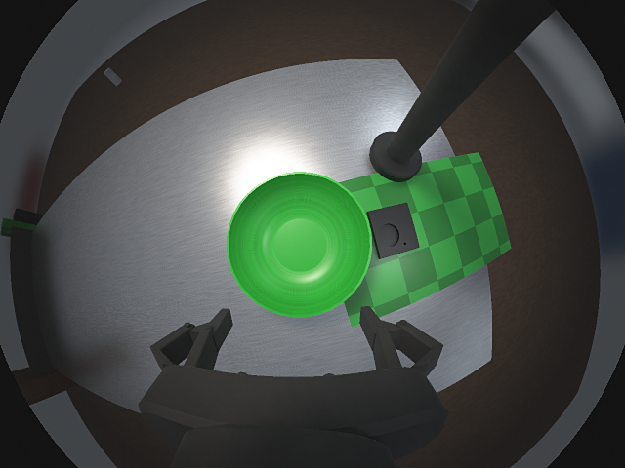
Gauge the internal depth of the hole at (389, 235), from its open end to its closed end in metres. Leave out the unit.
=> 0.007
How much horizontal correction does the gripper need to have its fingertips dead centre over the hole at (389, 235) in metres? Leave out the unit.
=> 0.147
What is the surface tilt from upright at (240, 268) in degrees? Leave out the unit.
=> 29
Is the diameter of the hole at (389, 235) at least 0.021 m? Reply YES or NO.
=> YES
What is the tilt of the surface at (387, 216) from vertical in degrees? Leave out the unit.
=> 90
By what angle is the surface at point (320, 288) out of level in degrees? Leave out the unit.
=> 40
